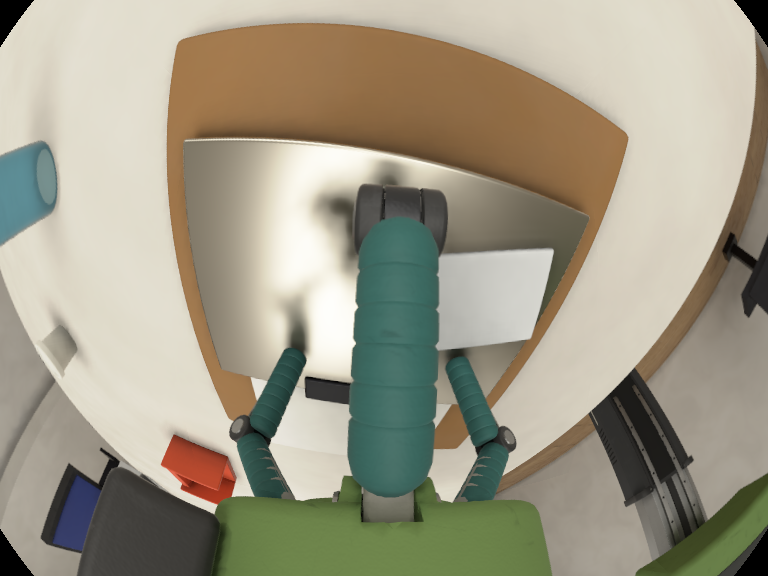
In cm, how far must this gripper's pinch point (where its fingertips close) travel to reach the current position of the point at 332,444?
15.2

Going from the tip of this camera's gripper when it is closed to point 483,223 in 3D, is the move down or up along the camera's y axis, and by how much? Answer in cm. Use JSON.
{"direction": "up", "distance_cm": 4.1}

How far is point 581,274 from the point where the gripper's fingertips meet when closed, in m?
0.123

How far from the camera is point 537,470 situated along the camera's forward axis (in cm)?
239.9

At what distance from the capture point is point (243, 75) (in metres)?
0.074

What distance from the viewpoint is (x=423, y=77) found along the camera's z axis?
0.079 metres

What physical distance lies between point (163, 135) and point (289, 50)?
0.259 ft

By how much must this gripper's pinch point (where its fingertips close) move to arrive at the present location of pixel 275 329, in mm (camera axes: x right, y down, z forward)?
(-53, 6, 1)

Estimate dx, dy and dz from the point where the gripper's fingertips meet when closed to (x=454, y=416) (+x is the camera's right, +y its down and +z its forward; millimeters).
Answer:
(56, 83, 59)

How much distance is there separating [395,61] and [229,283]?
11.9 centimetres

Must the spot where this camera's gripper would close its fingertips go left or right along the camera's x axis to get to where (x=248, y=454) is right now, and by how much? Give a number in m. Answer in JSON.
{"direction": "left", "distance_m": 0.051}

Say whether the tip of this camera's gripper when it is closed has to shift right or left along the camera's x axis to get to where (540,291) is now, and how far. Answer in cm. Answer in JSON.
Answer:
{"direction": "right", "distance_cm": 7.6}

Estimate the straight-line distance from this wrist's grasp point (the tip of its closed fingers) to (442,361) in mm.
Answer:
44

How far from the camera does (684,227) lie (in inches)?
4.36

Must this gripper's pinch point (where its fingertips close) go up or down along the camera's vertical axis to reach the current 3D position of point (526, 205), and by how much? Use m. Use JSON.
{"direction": "up", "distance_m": 0.048}

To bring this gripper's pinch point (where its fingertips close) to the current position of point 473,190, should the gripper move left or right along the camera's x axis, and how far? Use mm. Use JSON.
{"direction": "right", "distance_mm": 35}

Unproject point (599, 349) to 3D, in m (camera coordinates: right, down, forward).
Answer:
(0.176, 0.050, 0.171)

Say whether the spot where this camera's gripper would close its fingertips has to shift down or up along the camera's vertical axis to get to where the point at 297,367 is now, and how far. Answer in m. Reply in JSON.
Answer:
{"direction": "down", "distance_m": 0.024}

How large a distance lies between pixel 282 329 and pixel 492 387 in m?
0.132

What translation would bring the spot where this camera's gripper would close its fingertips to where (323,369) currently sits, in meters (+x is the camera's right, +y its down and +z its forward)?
(-0.032, 0.031, 0.017)
